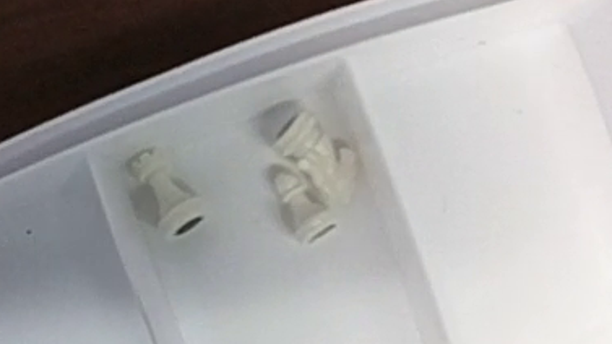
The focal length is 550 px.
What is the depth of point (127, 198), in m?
0.182
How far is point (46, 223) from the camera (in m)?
0.182
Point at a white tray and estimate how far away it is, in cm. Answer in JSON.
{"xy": [500, 338], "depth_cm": 18.5}
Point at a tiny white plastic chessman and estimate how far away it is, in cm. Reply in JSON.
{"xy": [309, 219], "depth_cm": 17.6}
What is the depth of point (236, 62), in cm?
14.7
